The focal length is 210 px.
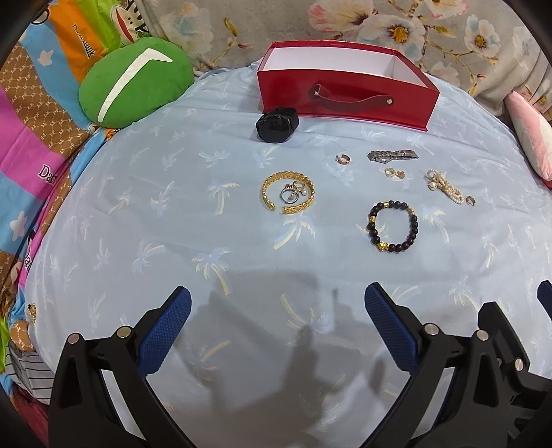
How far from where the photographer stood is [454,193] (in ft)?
0.714

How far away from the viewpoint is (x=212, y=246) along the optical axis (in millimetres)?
211

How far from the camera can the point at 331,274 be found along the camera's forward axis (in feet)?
0.603

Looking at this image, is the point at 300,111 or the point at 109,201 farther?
the point at 300,111

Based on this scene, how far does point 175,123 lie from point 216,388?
46.6 cm

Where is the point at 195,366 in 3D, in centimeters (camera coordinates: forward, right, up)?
(14.5, -7.0, -12.5)

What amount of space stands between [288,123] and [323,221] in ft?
0.509

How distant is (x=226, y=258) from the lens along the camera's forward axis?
20.2 cm

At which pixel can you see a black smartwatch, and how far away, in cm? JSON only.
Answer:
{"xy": [274, 124], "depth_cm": 27.7}

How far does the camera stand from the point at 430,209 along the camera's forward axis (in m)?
0.212

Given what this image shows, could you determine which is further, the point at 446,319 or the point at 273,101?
the point at 273,101

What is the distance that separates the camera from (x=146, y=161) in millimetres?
316

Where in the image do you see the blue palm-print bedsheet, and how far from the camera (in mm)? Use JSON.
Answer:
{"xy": [138, 214], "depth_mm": 246}

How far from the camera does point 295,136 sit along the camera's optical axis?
304mm

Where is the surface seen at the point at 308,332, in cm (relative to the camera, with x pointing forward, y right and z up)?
(15.7, 2.7, -9.0)

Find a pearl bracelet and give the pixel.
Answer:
(445, 188)

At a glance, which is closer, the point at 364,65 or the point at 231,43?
the point at 364,65

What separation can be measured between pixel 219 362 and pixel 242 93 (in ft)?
1.618

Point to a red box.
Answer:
[345, 100]

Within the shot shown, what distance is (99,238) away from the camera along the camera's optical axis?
9.00 inches

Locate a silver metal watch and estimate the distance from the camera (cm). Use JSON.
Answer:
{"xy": [392, 156], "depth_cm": 26.4}

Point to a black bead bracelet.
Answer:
(392, 224)

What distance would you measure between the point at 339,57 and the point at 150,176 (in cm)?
51.6
